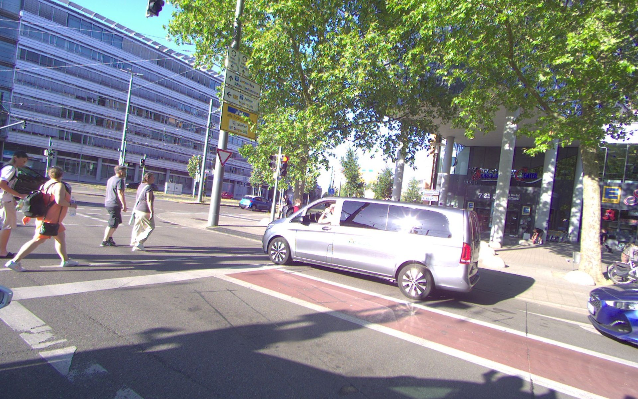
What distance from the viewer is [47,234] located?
4.89m

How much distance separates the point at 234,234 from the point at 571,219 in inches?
1324

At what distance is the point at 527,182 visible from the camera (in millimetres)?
34976

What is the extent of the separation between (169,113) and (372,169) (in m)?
40.9

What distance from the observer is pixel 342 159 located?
38.6 metres

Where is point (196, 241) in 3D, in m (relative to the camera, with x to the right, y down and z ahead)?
(-3.90, 1.00, 10.34)

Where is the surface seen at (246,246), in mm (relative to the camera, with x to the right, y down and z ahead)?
(-2431, 1188, 10727)

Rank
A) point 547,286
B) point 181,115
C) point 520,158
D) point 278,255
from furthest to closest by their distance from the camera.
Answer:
point 181,115, point 520,158, point 547,286, point 278,255

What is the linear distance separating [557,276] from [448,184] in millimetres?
24517

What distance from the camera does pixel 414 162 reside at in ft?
65.0

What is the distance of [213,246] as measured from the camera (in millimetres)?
9863

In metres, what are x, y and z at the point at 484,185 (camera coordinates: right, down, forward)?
(18.66, -2.57, 37.16)

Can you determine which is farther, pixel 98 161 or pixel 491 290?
pixel 98 161

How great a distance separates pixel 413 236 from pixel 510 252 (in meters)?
15.9

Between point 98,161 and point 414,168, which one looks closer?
point 414,168

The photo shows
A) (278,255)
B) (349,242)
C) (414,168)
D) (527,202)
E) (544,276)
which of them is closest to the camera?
(349,242)

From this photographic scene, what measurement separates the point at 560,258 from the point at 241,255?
19050 mm

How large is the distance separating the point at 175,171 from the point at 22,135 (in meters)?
23.9

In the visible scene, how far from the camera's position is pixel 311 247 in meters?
7.75

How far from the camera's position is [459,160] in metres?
40.1

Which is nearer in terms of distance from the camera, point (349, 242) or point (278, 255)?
point (349, 242)

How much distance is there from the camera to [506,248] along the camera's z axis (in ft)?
69.8

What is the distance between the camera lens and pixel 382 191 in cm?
4517
